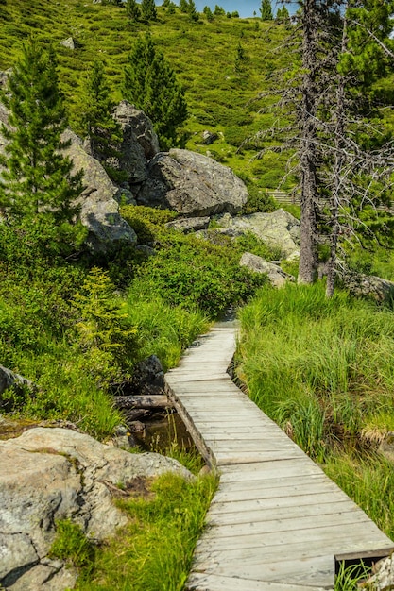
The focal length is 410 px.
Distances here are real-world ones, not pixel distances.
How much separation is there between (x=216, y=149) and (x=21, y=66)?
1334 inches

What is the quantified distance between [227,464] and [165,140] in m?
23.1

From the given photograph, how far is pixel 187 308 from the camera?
10938mm

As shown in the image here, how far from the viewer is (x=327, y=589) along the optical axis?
9.24 ft

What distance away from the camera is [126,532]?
10.6 feet

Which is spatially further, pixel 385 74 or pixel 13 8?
pixel 13 8

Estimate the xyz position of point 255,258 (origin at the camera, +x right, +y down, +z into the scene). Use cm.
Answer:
(216, -138, 1525)

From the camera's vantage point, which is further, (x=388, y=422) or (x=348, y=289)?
(x=348, y=289)

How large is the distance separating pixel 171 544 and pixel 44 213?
28.0ft

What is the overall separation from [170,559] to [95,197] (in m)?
11.9

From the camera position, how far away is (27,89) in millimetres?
9586

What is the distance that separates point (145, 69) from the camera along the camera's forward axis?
28.0 meters

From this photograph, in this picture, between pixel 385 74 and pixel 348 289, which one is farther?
pixel 348 289

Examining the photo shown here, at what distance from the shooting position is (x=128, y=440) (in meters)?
5.42

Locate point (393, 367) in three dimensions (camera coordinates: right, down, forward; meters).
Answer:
(3.17, 1.17, 6.67)

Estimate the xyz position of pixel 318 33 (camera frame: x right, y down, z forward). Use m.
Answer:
(3.37, -7.25, 11.43)

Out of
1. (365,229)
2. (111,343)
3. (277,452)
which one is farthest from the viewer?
(365,229)

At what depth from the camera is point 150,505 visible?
3480mm

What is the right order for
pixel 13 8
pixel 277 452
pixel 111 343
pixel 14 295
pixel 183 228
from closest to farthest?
pixel 277 452
pixel 111 343
pixel 14 295
pixel 183 228
pixel 13 8

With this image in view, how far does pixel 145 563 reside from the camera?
9.44 ft

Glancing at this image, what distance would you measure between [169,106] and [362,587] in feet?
87.5

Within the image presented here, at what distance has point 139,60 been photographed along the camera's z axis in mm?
28656

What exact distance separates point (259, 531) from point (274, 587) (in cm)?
55
